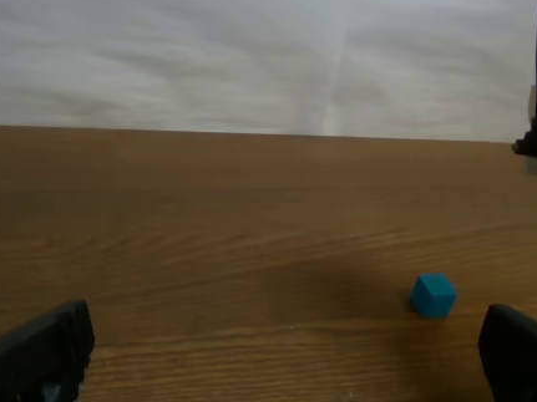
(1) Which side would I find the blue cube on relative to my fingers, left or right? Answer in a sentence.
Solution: Relative to my fingers, the blue cube is on my right.
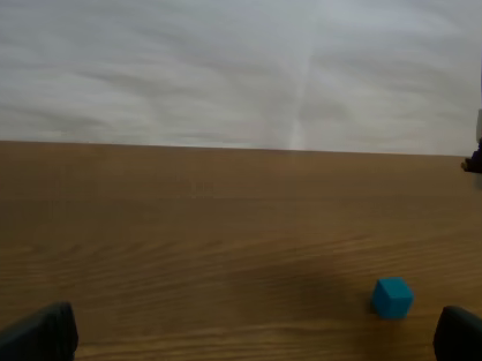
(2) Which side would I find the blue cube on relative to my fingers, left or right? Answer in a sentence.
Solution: Relative to my fingers, the blue cube is on my right.
